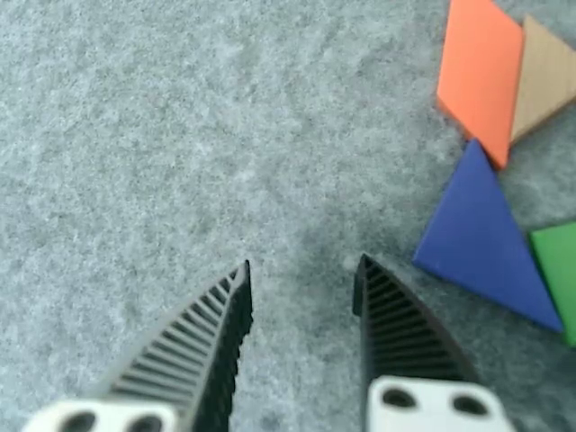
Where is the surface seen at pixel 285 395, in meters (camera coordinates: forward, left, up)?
(0.149, -0.003, -0.066)

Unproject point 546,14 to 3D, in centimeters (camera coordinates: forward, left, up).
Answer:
(14.7, -9.7, 7.1)

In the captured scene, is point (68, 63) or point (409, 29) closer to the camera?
point (409, 29)

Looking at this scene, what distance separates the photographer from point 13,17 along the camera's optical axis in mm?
233

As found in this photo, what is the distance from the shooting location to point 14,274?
0.195 m

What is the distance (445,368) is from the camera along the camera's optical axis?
8.4 centimetres

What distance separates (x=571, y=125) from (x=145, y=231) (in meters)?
0.162

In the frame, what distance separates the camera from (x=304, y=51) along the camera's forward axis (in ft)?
0.539

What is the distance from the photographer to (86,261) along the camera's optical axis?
18.3 cm

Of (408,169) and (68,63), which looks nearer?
(408,169)

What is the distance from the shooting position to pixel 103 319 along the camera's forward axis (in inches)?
6.86

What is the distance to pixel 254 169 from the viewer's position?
0.162 metres

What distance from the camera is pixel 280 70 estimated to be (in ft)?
0.542

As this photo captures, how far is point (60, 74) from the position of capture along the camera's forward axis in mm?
211

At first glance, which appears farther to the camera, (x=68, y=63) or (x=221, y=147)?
(x=68, y=63)

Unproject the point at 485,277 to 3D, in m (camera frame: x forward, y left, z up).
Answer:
(0.120, -0.060, -0.019)

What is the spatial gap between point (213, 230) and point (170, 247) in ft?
0.064

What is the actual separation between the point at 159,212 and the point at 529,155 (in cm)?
14.1

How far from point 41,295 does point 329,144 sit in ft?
0.481

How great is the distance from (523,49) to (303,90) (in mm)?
77

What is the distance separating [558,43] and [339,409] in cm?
14.4
